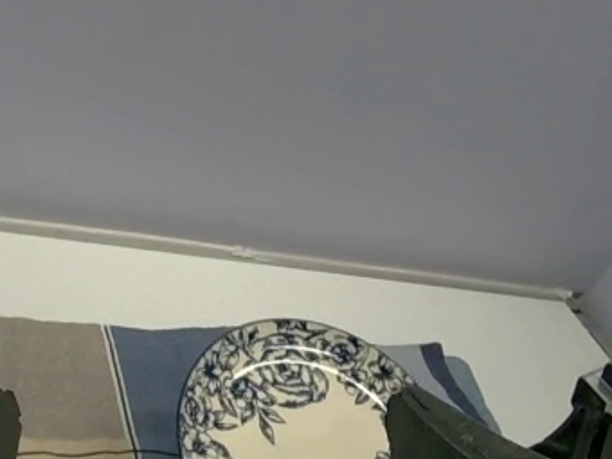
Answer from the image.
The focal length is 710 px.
Operator: delta depth the spot at (x=344, y=292) vs the spot at (x=157, y=391) (cm)?
Robot: 24.9
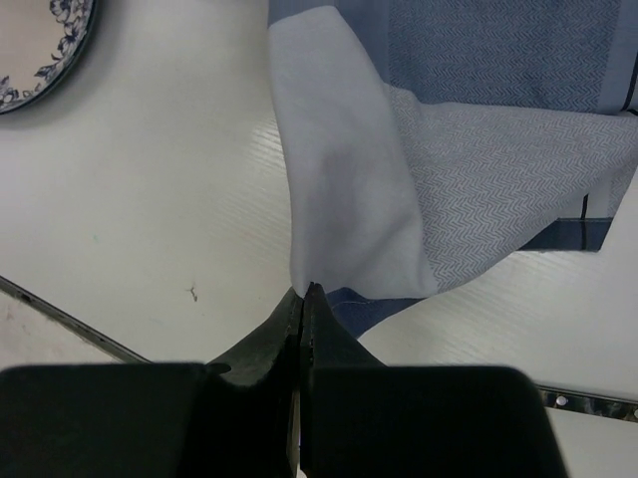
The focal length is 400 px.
Operator: delta depth the spot at (x=495, y=140) vs the spot at (x=422, y=409) (cm)?
Robot: 21.5
